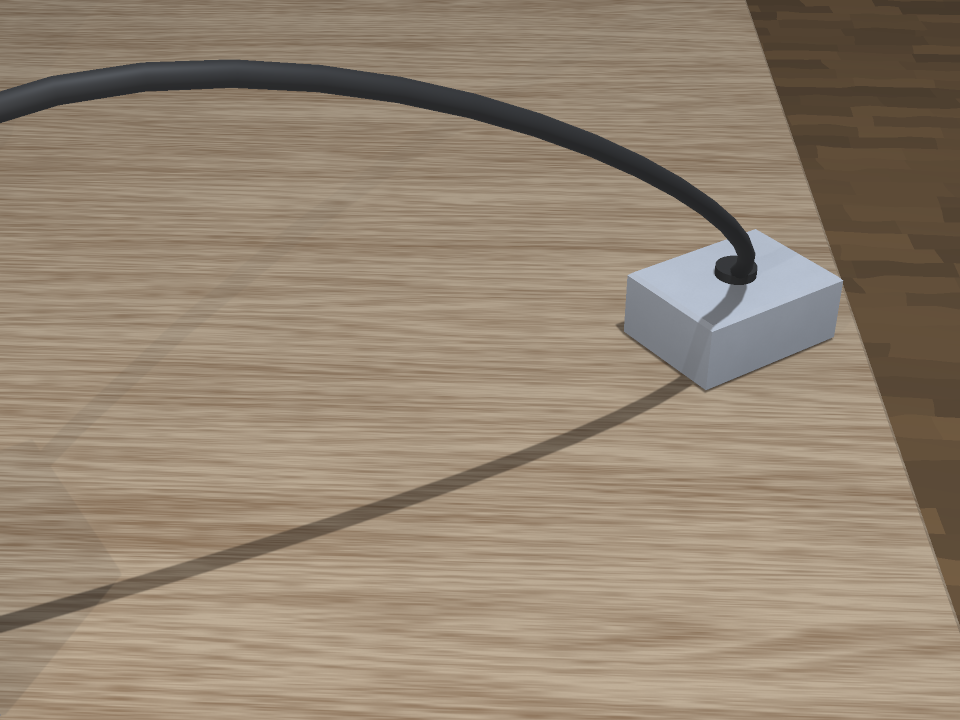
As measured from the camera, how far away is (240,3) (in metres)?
1.156

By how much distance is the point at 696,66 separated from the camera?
104.4 centimetres

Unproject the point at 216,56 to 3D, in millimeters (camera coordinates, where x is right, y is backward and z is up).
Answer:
(-197, -1060, 227)

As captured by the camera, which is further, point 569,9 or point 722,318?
point 569,9

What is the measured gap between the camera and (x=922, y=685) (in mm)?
534

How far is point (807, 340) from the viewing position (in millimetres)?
721

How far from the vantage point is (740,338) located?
68.9cm

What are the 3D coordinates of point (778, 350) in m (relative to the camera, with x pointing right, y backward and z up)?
(0.150, -0.711, 0.005)

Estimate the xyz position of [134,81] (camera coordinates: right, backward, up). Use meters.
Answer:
(-0.099, -0.407, 0.080)

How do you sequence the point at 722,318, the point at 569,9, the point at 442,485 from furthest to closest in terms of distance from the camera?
the point at 569,9, the point at 722,318, the point at 442,485

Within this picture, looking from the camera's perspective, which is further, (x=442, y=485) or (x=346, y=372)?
(x=346, y=372)

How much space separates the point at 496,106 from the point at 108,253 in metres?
0.396

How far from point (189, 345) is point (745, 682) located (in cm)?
34.2

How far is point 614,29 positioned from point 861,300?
1.196 metres

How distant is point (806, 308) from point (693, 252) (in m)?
0.066

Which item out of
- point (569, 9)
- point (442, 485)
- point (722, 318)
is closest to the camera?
point (442, 485)

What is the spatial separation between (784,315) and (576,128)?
9.04 inches

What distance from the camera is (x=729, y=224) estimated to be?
61.5 centimetres

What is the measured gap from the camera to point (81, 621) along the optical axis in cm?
56.2

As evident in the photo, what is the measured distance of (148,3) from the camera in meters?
1.156

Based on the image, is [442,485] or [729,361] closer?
[442,485]

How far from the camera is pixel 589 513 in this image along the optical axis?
618 mm

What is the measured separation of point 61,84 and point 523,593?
11.09 inches
